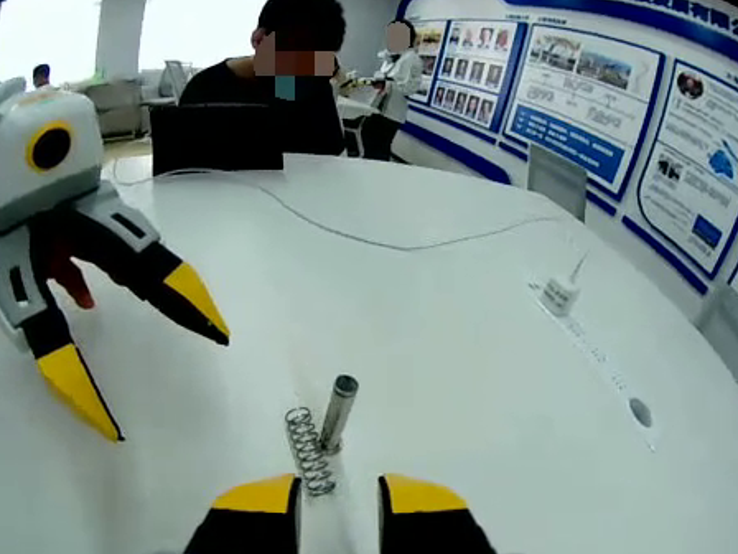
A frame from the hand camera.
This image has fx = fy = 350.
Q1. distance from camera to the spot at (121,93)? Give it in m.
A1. 2.946

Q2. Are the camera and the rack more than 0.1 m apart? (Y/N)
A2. no rack in view

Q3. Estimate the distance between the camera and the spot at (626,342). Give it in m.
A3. 0.378

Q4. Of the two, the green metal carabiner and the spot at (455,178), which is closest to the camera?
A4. no green metal carabiner visible

